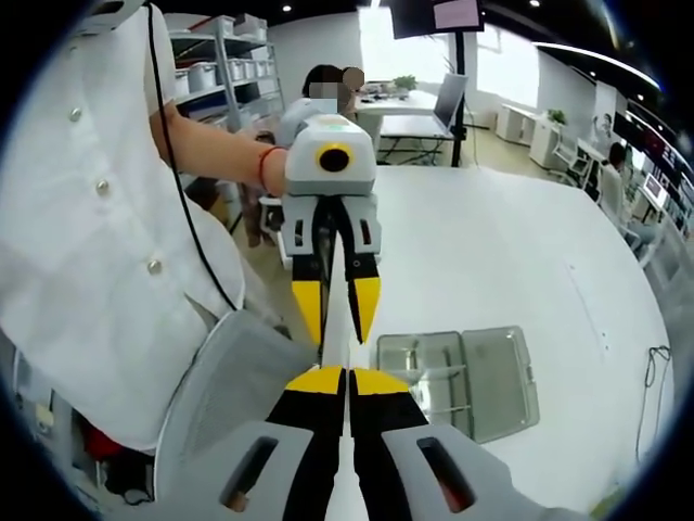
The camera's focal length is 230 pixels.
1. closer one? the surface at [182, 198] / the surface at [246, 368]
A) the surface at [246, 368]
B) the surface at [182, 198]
B)
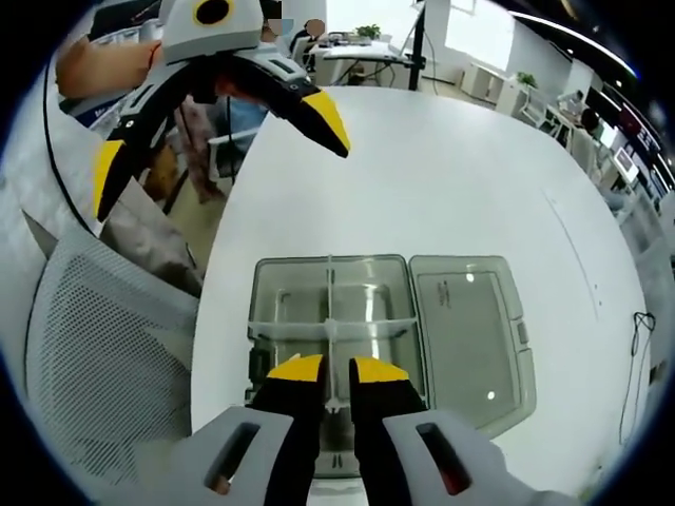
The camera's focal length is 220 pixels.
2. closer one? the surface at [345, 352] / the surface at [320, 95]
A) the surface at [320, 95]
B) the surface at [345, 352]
A)
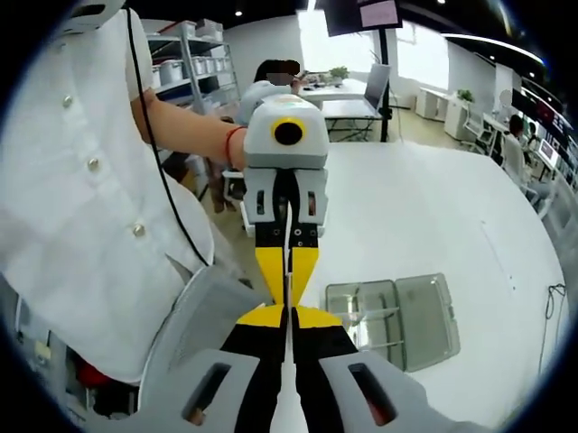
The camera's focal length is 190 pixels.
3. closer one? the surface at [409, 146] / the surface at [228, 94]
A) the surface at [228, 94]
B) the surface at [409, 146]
B)
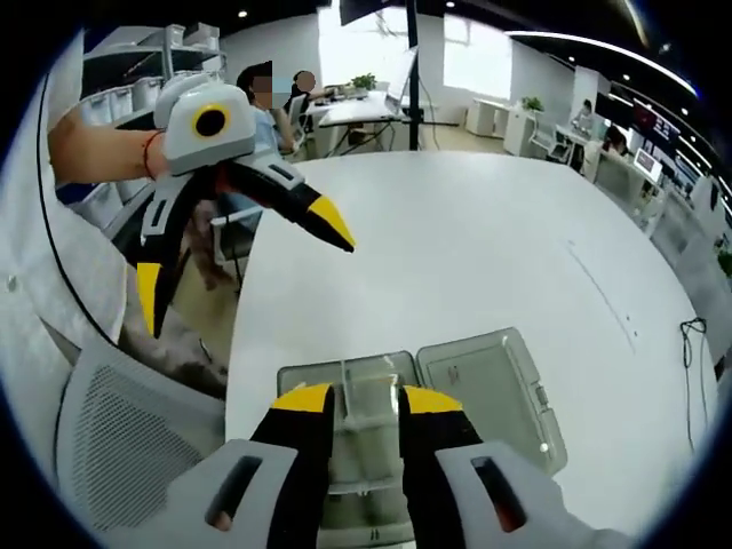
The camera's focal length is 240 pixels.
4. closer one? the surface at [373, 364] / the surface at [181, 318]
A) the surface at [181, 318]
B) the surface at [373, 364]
B)
